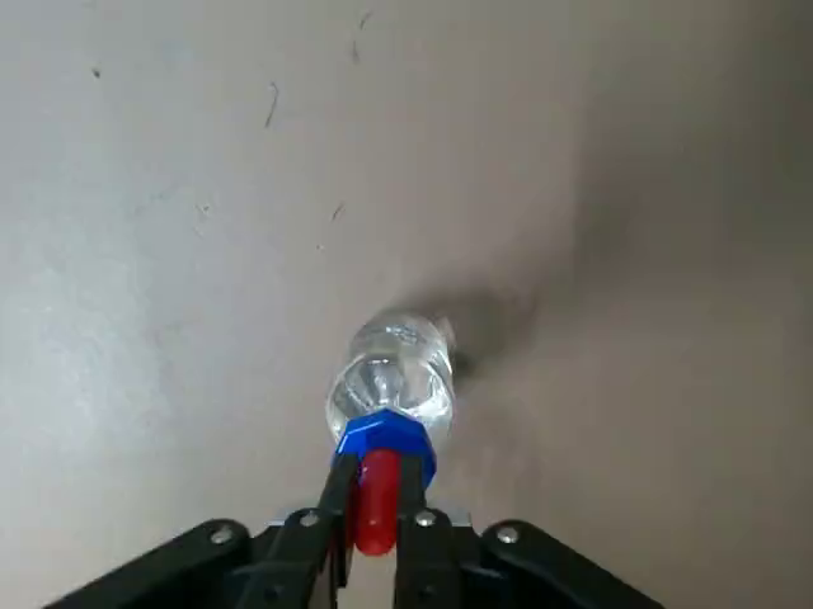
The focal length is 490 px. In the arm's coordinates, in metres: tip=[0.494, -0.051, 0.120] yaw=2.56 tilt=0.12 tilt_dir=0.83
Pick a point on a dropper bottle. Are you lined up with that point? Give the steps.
Dropper bottle: pixel (394, 374)
Where the gripper would land: (381, 478)
Offset right in the image ~ 0.002 m
Offset up in the image ~ 0.013 m
Image right, in the arm's axes = (cos(yaw), sin(yaw)) = (cos(2.56), sin(2.56)) = (-0.836, 0.549)
Image up, in the arm's axes = (-sin(yaw), cos(yaw)) = (-0.549, -0.836)
Move = offset right * image right + offset up * image up = 0.002 * (-0.836, 0.549) + 0.013 * (-0.549, -0.836) = (-0.009, -0.010) m
New position = tip + move = (0.494, -0.051) + (-0.009, -0.010) = (0.485, -0.061) m
Distance to move = sqrt((-0.009)**2 + (-0.010)**2) = 0.013 m
Lined up (within 0.02 m)? 0.013 < 0.02, so yes
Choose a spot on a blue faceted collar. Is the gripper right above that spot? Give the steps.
Blue faceted collar: pixel (388, 434)
Where the gripper would land: (381, 478)
Offset right in the image ~ 0.002 m
Offset up in the image ~ 0.010 m
Image right, in the arm's axes = (cos(yaw), sin(yaw)) = (cos(2.56), sin(2.56)) = (-0.836, 0.549)
Image up, in the arm's axes = (-sin(yaw), cos(yaw)) = (-0.549, -0.836)
Move = offset right * image right + offset up * image up = 0.002 * (-0.836, 0.549) + 0.010 * (-0.549, -0.836) = (-0.007, -0.007) m
New position = tip + move = (0.494, -0.051) + (-0.007, -0.007) = (0.487, -0.058) m
Distance to move = sqrt((-0.007)**2 + (-0.007)**2) = 0.010 m
Lined up (within 0.02 m)? 0.010 < 0.02, so yes
